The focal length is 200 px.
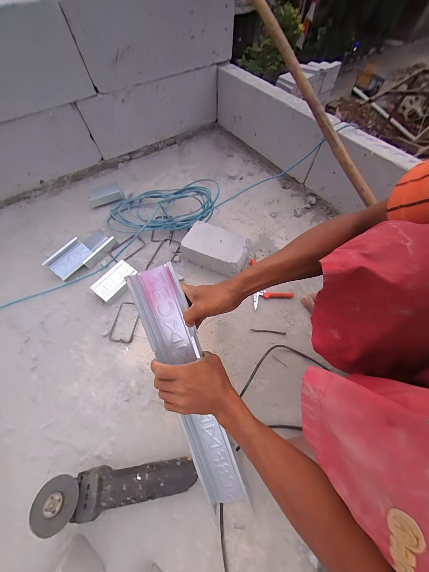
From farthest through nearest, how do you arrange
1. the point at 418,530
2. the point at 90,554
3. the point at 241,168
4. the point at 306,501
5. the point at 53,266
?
the point at 241,168, the point at 53,266, the point at 90,554, the point at 306,501, the point at 418,530

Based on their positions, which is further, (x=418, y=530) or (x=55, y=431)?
(x=55, y=431)

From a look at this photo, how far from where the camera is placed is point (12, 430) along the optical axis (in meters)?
0.454

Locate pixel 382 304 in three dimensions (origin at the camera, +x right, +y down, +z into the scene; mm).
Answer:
(164, 18, 191)

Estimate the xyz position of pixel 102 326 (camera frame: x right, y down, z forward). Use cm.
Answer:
(-32.5, 11.8, 56.6)

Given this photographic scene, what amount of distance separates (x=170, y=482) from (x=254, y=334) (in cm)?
35.6

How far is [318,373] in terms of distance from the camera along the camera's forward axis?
16.6 cm

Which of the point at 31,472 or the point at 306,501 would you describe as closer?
the point at 306,501

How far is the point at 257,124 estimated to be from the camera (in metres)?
0.836

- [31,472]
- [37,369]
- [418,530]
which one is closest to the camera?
[418,530]

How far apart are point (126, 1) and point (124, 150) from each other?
1.367ft

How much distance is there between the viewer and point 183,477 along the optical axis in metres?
0.373

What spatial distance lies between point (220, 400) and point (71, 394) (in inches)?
16.61

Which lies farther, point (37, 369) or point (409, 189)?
point (37, 369)

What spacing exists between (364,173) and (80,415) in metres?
0.985

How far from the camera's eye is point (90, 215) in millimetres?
763

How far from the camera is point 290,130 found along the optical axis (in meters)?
0.709

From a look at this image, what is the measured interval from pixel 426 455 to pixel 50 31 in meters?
1.132

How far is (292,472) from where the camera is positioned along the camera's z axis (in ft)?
0.771

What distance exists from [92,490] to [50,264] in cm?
58.1

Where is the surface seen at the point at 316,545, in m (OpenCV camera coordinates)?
(0.104, 0.265, 0.199)

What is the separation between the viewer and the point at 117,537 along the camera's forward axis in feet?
1.251

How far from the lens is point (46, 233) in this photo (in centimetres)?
71.3
